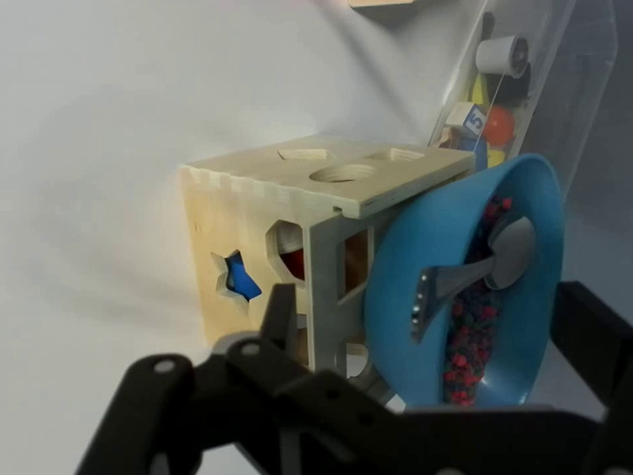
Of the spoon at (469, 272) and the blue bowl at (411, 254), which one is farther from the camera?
the blue bowl
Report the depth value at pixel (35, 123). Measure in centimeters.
about 24.2 centimeters
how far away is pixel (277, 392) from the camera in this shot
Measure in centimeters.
about 9.5 centimeters
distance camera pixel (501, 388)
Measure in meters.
about 0.321 meters
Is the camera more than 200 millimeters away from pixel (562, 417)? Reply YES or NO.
NO
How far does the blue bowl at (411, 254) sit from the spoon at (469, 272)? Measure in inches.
about 1.5 inches
